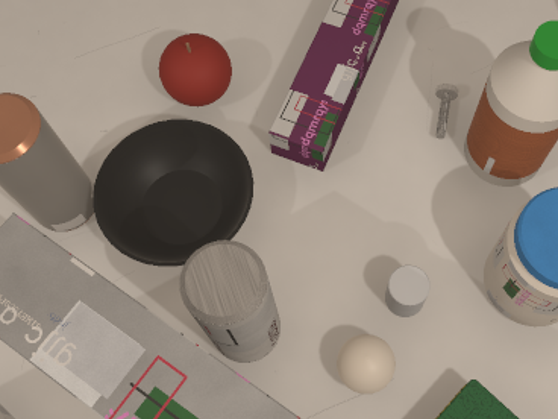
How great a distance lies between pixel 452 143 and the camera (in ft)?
1.991

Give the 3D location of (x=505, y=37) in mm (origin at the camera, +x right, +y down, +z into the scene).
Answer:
(205, -156, 643)

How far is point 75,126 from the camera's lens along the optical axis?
637 millimetres

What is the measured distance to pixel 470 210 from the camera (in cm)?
58.3

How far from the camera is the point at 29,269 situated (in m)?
0.375

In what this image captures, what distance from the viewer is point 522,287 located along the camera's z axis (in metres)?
0.480

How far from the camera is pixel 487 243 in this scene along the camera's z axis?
0.572 meters

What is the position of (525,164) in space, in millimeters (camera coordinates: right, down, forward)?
(191, -35, 550)

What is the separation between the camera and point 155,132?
1.948ft

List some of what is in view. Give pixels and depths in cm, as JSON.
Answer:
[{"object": "can", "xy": [28, 160], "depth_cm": 48.9}, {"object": "cylinder", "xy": [407, 290], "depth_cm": 52.3}, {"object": "bolt", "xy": [446, 97], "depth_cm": 60.9}, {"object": "bowl", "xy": [172, 192], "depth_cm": 60.3}]

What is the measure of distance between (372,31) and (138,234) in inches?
10.11

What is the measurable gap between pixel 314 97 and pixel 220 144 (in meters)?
0.085

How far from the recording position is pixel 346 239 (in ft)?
1.907

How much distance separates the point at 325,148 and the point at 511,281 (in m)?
0.180
